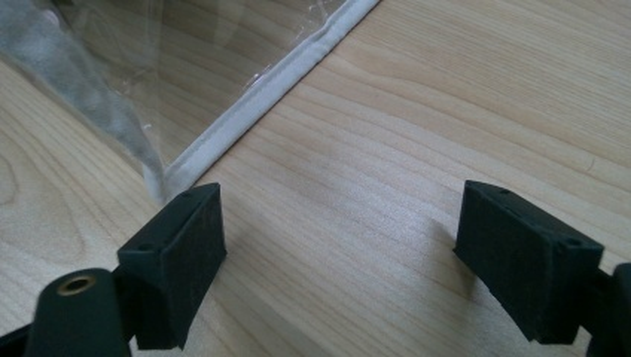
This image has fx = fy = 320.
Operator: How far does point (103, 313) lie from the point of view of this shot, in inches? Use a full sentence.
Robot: The distance from the camera to point (103, 313) is 2.0 inches.
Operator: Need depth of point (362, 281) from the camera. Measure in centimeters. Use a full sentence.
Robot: Point (362, 281) lies at roughly 10.1 centimeters from the camera.
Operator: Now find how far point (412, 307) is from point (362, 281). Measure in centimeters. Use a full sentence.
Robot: In the real scene, point (362, 281) and point (412, 307) are separated by 1.7 centimeters, point to point.
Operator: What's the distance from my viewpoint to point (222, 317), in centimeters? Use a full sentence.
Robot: Point (222, 317) is at a depth of 9.5 centimeters.
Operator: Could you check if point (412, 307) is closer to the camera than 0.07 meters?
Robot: no
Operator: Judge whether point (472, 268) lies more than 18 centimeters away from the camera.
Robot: no
